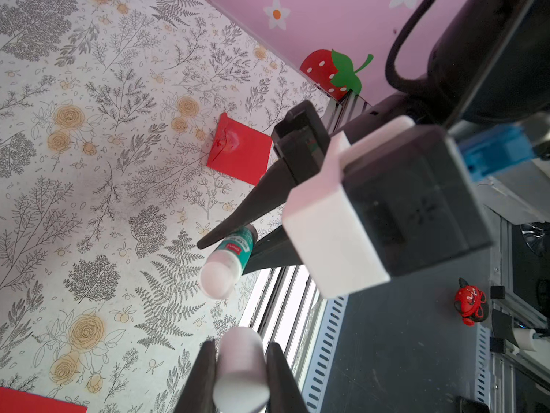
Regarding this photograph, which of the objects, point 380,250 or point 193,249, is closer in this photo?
point 380,250

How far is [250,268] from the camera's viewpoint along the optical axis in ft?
0.523

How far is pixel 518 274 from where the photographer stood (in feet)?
2.155

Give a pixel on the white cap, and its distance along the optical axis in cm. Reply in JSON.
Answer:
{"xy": [240, 378], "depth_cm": 7.0}

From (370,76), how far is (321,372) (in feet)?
1.823

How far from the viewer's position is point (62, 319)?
0.254 meters

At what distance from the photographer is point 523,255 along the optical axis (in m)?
0.690

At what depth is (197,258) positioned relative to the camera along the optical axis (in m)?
0.337

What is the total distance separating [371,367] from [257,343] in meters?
0.430

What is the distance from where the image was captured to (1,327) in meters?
0.230

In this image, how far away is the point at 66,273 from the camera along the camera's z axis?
26.8 cm

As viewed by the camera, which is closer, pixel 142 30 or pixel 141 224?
pixel 141 224

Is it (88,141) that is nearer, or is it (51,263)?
(51,263)

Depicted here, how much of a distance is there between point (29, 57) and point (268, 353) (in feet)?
1.583

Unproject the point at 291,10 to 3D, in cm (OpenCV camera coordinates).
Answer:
(3.0, -38.8, 53.3)

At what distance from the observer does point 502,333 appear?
571 millimetres

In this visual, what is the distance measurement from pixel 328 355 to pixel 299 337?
0.192 feet

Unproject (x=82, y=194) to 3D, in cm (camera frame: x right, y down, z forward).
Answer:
(-25.5, -1.5, 29.9)
